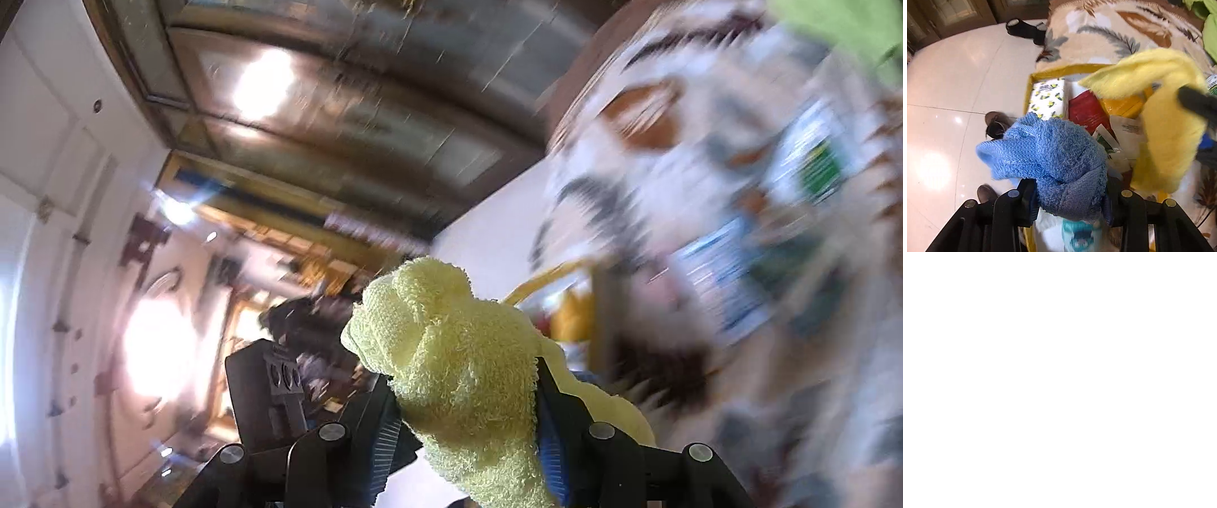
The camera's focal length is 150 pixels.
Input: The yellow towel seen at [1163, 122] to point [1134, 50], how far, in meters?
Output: ~0.235 metres
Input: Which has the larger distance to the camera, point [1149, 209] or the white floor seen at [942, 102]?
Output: the white floor seen at [942, 102]
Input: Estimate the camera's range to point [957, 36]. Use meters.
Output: ~1.025 metres
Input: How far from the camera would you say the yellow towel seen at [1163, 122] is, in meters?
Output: ~0.096 metres
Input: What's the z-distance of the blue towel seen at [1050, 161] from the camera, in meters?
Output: ~0.089 metres
